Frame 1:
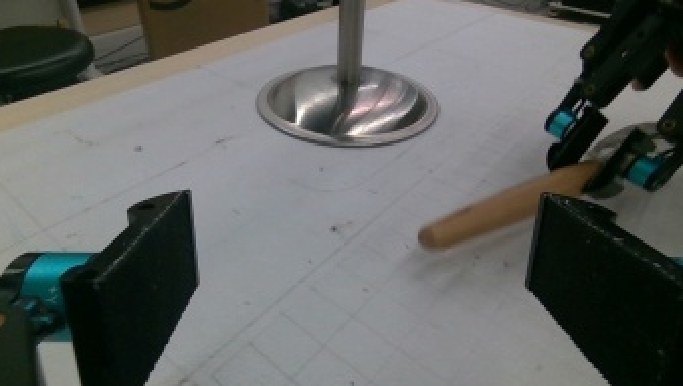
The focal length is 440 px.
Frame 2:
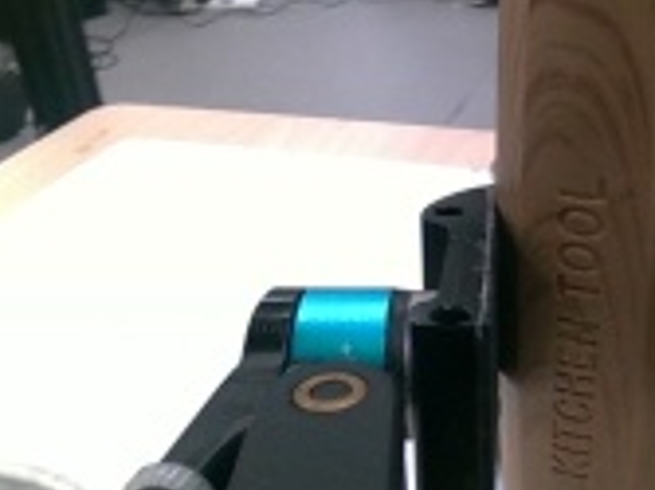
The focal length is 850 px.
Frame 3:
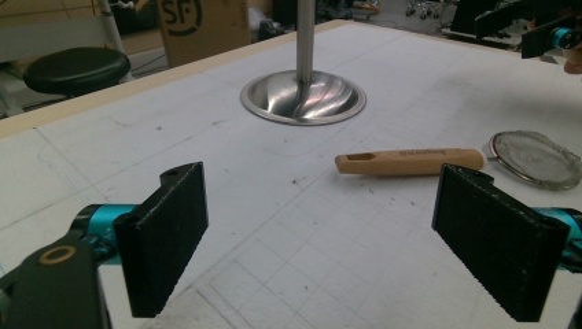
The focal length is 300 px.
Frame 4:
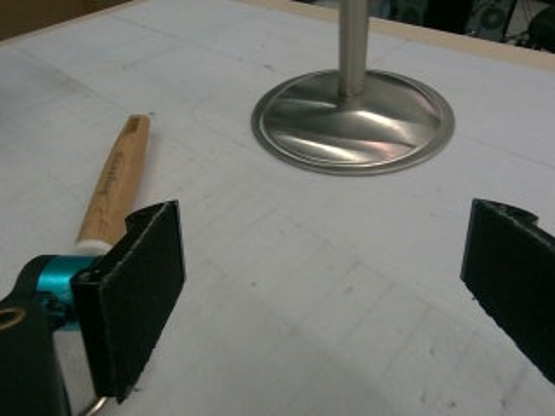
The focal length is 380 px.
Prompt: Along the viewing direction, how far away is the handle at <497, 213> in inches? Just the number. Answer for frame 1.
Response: 8.8

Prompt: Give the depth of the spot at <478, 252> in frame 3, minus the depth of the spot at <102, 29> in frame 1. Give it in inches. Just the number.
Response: -89.3

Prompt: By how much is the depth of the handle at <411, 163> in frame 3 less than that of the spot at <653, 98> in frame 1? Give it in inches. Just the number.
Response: 6.8

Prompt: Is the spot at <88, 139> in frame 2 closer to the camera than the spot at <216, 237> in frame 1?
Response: No.

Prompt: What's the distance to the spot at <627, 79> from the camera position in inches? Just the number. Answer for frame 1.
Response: 9.6

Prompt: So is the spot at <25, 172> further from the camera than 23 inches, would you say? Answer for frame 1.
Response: No.

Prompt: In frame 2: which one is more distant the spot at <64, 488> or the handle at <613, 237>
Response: spot at <64, 488>

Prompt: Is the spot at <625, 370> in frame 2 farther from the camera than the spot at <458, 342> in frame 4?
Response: No.

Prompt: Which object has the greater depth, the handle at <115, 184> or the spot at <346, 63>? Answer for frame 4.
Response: spot at <346, 63>

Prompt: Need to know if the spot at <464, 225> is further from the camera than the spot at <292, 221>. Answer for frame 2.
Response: No.

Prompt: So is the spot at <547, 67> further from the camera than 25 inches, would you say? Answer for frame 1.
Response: No.

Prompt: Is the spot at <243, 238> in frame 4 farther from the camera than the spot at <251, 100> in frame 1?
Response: No.

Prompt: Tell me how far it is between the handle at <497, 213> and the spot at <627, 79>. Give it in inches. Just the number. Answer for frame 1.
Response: 4.2

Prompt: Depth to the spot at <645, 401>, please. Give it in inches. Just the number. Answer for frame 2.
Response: 3.7

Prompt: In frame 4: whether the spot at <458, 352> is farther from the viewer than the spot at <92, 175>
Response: No.

